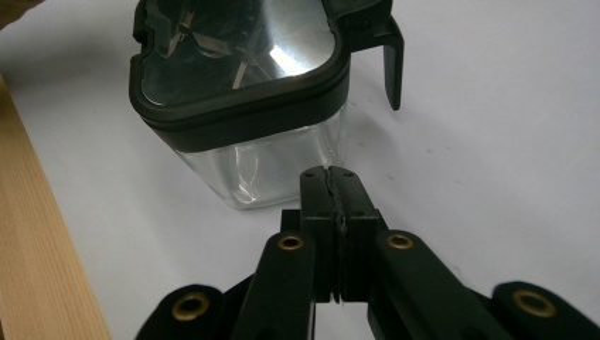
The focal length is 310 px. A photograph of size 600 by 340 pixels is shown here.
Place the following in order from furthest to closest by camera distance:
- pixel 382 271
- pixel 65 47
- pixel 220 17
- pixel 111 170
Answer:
pixel 65 47, pixel 111 170, pixel 220 17, pixel 382 271

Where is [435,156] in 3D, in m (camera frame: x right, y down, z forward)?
(0.076, -0.007, 0.173)

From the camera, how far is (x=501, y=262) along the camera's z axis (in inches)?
5.72

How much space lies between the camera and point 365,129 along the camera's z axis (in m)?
0.186

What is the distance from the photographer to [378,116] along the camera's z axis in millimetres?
188

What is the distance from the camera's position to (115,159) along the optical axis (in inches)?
7.77

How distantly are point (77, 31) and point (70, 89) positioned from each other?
0.065m

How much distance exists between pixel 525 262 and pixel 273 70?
14.5 centimetres

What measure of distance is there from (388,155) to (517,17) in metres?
0.143

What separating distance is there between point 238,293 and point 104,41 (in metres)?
0.270

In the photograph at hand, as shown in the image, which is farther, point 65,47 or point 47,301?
point 65,47

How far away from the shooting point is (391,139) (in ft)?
0.592

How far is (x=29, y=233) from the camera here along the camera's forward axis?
18.4cm

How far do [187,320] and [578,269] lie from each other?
0.568 ft

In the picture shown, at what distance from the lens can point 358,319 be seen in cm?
14.2

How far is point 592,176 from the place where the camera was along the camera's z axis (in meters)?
0.158

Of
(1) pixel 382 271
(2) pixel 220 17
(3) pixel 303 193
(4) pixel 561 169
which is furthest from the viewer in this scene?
(4) pixel 561 169

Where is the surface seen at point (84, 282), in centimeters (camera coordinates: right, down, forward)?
(-11.8, 6.2, 16.7)

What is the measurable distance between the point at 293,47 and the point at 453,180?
114 mm

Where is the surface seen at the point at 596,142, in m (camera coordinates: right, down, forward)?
(0.161, -0.015, 0.166)

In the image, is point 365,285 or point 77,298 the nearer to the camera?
point 365,285

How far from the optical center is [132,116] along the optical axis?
0.694ft

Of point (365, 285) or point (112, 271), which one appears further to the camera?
point (112, 271)
